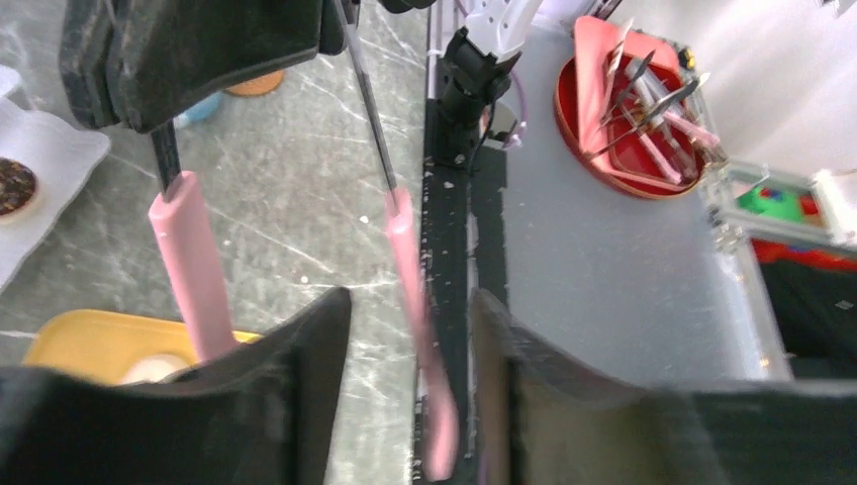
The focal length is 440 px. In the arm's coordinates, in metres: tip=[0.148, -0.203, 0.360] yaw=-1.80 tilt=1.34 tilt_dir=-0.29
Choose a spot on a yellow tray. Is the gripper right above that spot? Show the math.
Yellow tray: at (90, 344)
Spot straight below the gripper: (332, 401)
Gap right in the picture ≈ -0.232 m
Gap up in the picture ≈ 0.040 m
Picture right, in the arm's axes = (cos(yaw), sin(yaw)) = (cos(-1.80), sin(-1.80)) = (-0.227, -0.974)
Picture up, in the arm's axes = (-sin(yaw), cos(yaw)) = (0.974, -0.227)
Move = gap right × picture right + gap up × picture up = -0.232 × (-0.227, -0.974) + 0.040 × (0.974, -0.227) = (0.092, 0.217) m
Target = tip + move = (0.148, -0.203) + (0.092, 0.217) = (0.240, 0.014) m
Distance to move = √(0.092² + 0.217²) = 0.236 m
Lined up (within 0.02 m)? 0.236 ≥ 0.02, so no
